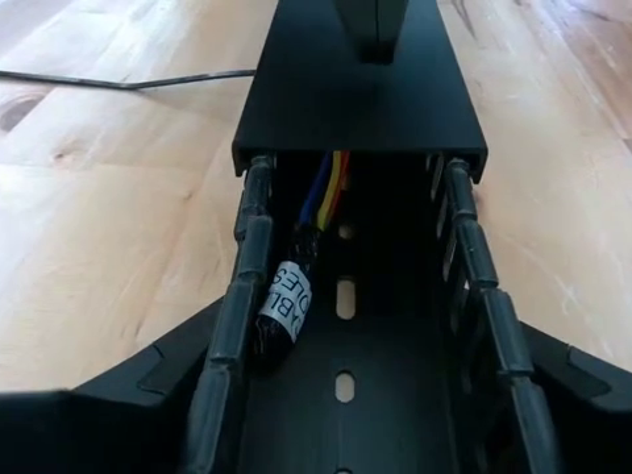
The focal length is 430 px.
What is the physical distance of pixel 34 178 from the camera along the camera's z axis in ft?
0.508

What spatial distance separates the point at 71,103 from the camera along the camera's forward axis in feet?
0.624

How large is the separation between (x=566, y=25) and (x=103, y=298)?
0.936 feet

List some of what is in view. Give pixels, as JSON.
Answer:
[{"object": "cables", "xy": [308, 250]}]

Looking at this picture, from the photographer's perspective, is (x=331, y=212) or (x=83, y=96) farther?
(x=83, y=96)

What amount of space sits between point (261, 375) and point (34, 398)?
0.066 m

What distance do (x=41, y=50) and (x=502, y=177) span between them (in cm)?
24.0

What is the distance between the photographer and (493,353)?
2.99 inches

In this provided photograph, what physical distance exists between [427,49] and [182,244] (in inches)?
3.97

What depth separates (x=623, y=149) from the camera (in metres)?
0.170

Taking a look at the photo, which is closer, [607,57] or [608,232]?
[608,232]

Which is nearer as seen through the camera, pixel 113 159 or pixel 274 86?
pixel 274 86

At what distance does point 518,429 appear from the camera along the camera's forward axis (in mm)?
66

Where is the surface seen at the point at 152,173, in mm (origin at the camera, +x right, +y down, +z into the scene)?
(-61, -24, 157)

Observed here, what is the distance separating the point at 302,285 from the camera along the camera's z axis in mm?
98

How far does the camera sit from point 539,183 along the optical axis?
155 mm

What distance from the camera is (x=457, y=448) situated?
0.088 meters

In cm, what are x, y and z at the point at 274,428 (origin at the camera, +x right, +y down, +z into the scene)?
(-0.9, 4.1, 9.0)
